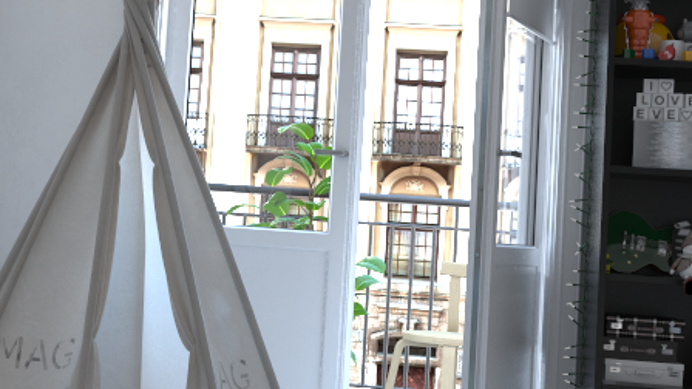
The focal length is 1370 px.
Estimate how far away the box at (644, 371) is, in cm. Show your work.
Edges: (604, 370), (683, 376)
Actual size: about 22.6 cm
Size in pixels = sqrt((683 - 604)^2 + (376 - 370)^2) = 79 px
Distance from the camera = focal length * actual size / size in pixels = 1370 * 22.6 / 79 = 391.9 cm
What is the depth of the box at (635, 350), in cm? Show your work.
Edges: (602, 347), (677, 351)
Actual size: about 21.6 cm
Size in pixels = sqrt((677 - 602)^2 + (351 - 347)^2) = 75 px
Distance from the camera = focal length * actual size / size in pixels = 1370 * 21.6 / 75 = 394.6 cm
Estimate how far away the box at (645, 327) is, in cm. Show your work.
Edges: (604, 324), (683, 330)
Actual size: about 22.8 cm
Size in pixels = sqrt((683 - 604)^2 + (330 - 324)^2) = 79 px
Distance from the camera = focal length * actual size / size in pixels = 1370 * 22.8 / 79 = 395.4 cm
